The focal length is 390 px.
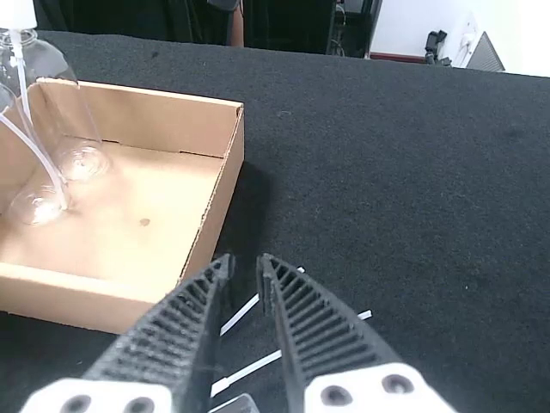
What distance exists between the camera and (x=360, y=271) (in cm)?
28.9

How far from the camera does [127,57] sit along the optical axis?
1.563 ft

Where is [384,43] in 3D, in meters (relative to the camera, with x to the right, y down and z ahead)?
(0.510, -0.700, 1.725)

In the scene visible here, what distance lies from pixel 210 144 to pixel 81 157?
0.108 m

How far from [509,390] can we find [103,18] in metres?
0.953

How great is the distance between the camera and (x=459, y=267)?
293 mm

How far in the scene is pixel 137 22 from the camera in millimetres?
869

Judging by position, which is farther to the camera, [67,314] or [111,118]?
[111,118]

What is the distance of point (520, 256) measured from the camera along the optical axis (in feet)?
0.988

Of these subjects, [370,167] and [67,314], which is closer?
[67,314]

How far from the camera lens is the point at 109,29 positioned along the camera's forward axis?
0.874 m

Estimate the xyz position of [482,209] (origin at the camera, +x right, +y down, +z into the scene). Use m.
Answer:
(0.181, 0.006, 0.332)

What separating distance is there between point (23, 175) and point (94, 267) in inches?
4.39

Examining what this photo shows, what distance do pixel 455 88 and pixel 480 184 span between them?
6.00 inches

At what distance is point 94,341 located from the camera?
24.3 centimetres

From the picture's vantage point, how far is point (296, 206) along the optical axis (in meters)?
0.328

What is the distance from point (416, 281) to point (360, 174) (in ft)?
0.367

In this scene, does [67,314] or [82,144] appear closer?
[67,314]

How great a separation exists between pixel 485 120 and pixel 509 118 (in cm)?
2.7

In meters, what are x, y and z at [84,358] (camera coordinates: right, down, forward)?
(-0.111, 0.094, 0.236)

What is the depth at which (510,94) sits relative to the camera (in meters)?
0.443
